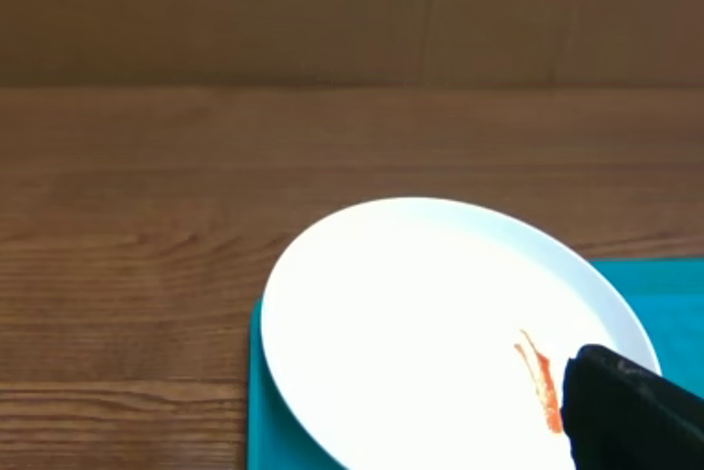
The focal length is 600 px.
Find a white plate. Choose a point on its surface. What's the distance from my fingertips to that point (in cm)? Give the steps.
Where the fingertips would meet: at (273, 371), depth ≈ 9.5 cm
White plate: at (412, 284), depth ≈ 33.8 cm
Ahead = object depth − fingertip depth = 33.8 − 9.5 = 24.3 cm
Right of the fingertips ≈ 7.6 cm
Down from the fingertips ≈ 3.6 cm
Total distance = √(ahead² + right² + down²) = √(24.3² + 7.6² + 3.6²) = 25.7 cm
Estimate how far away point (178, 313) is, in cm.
33.6
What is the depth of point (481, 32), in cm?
59.3
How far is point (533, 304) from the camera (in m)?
0.319
